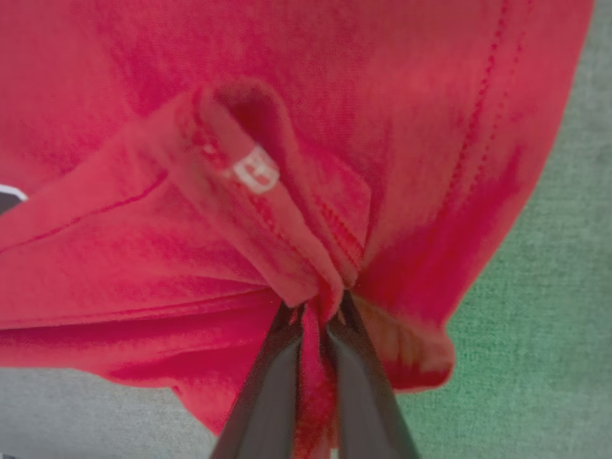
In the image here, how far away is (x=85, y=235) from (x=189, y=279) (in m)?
0.04

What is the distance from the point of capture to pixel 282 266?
0.08m

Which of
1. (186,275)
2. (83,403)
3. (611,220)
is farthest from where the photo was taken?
(83,403)

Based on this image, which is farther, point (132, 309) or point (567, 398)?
point (132, 309)

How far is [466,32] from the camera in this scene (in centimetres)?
6.4

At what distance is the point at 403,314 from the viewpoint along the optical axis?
8.5 centimetres

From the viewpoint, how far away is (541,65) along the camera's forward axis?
2.42 inches

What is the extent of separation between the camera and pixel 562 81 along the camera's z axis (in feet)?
0.20

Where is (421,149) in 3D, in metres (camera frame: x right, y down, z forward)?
(0.027, -0.019, 0.074)

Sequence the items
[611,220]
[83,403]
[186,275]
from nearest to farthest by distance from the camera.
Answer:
1. [611,220]
2. [186,275]
3. [83,403]

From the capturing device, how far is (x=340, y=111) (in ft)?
0.24

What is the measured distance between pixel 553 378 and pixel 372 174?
0.07 meters

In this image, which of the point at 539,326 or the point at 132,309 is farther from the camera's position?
the point at 132,309

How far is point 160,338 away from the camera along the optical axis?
0.11 meters

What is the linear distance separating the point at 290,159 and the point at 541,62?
0.189ft

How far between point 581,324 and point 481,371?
0.089ft

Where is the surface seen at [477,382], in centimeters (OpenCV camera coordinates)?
(4.7, 4.2, 8.4)

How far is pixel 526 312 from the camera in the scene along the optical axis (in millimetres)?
75

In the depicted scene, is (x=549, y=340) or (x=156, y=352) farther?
(x=156, y=352)

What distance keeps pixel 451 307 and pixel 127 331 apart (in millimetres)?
107

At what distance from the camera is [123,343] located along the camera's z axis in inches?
4.37

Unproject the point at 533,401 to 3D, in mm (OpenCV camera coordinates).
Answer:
(61, 46, 80)

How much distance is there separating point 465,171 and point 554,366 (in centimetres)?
5.5
